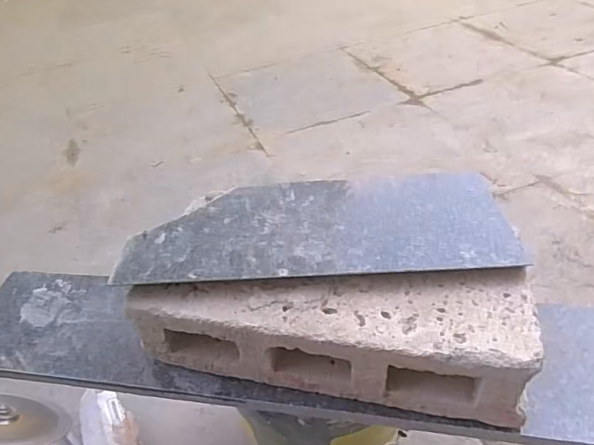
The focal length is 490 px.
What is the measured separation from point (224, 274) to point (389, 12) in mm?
2294

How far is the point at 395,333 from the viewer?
45.1cm

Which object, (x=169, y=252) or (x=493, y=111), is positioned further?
(x=493, y=111)

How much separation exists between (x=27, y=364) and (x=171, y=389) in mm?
192

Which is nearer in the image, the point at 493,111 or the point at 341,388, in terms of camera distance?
the point at 341,388

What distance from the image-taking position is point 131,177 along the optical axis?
5.016 feet

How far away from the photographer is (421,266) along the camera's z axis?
49.1 centimetres

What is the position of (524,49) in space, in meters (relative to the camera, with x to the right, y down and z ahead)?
(0.924, -0.704, 2.072)

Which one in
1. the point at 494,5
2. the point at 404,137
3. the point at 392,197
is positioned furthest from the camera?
the point at 494,5

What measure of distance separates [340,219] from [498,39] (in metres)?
1.935

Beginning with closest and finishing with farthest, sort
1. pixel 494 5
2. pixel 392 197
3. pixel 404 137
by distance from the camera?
pixel 392 197
pixel 404 137
pixel 494 5

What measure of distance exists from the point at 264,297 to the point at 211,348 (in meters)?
0.095

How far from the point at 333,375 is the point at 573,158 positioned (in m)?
1.225

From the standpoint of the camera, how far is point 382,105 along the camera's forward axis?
176.9 cm

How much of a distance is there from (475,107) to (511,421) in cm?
142.9

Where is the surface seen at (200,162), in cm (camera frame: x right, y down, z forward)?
(-30.9, -19.0, 157.1)

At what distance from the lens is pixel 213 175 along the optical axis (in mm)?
1509

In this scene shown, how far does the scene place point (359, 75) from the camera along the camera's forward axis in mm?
1966

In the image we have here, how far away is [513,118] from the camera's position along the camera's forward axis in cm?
162.7

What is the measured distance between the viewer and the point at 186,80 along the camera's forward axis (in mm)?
2070

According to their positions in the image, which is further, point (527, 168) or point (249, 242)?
point (527, 168)

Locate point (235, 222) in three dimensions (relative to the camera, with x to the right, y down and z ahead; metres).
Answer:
(-0.072, 0.000, 0.566)

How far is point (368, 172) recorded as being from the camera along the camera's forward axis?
4.651 ft
